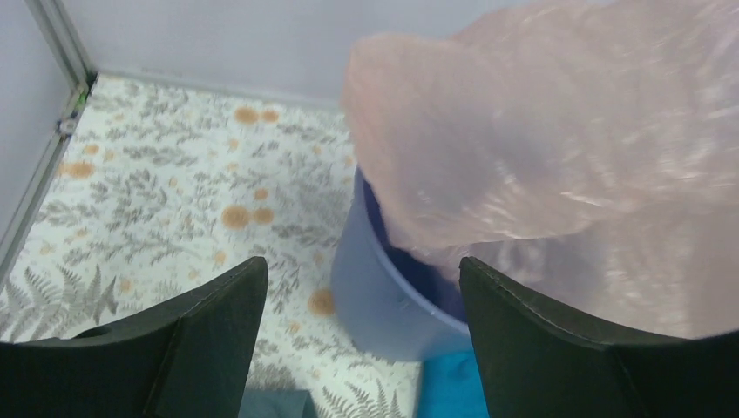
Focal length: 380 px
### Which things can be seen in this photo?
There is a blue bin, a pale pink plastic bag or sheet, a patterned surface, some teal material, a pale wall and two gripper fingers.

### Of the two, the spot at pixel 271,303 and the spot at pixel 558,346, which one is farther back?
spot at pixel 271,303

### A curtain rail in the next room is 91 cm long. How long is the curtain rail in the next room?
The curtain rail is 91 cm long.

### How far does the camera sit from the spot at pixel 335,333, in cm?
51.3

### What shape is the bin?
It is rounded, like a tub with a curved rim.

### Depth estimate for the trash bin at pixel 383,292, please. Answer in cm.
31.5

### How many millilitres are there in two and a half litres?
2,500 millilitres

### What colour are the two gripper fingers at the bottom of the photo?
Black

